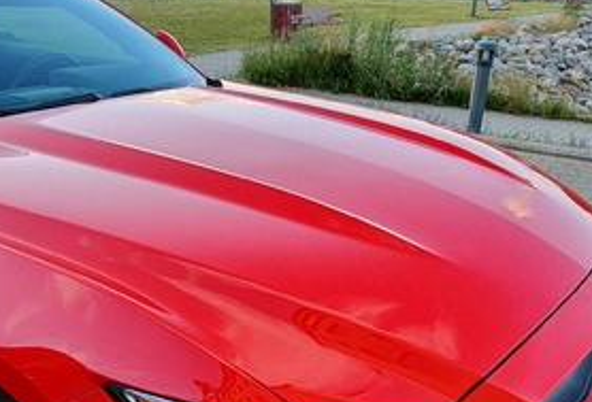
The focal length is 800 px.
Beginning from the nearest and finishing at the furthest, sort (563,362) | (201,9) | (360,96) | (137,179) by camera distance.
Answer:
(563,362)
(137,179)
(360,96)
(201,9)

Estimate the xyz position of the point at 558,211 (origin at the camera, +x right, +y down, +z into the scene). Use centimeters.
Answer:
(74, 3, 233)

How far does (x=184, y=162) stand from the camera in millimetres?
2168

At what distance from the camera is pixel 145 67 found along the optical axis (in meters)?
3.26

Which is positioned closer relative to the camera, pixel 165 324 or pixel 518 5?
pixel 165 324

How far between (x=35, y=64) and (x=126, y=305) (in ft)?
5.46

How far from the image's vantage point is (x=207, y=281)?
1.61m

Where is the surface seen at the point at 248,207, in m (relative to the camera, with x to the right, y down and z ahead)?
(-0.12, 0.02, 1.94)

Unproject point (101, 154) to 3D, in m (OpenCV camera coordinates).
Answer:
(-0.54, -0.13, 2.19)

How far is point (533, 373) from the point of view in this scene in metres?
1.64

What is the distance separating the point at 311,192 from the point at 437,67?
1011cm

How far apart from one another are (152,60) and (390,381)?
7.29 feet

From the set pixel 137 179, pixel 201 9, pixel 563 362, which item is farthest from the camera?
pixel 201 9

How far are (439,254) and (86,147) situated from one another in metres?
1.02

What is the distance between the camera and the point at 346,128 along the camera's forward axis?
2765mm

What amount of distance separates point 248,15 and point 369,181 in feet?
81.5

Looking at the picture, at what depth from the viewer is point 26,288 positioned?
164 centimetres

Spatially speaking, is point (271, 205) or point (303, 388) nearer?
point (303, 388)

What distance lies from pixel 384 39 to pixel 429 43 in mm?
3204

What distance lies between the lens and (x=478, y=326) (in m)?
1.67

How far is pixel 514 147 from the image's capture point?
27.6ft

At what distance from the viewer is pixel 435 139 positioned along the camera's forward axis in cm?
280

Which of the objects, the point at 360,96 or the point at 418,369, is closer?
the point at 418,369
